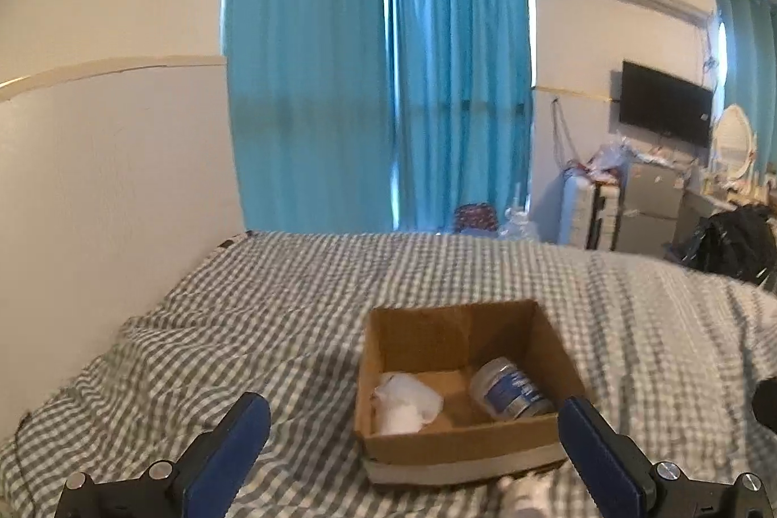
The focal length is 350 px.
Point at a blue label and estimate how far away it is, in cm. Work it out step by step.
Position in the image: (510, 388)
Opposite edges: (493, 408), (531, 381)
Span in the image = √((531 − 493)² + (408 − 381)²) = 47 px
Actual span ≈ 4.8 cm
Depth = focal length × actual span / span in the image = 350 × 4.8 / 47 = 35.7 cm
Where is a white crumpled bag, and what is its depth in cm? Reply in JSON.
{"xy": [404, 402], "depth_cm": 33.2}
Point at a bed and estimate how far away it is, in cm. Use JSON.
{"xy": [291, 317], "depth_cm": 53.8}
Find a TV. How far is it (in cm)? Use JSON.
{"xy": [666, 104], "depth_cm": 146.7}
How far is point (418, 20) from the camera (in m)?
1.710
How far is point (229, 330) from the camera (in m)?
0.495
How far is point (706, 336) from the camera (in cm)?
44.0
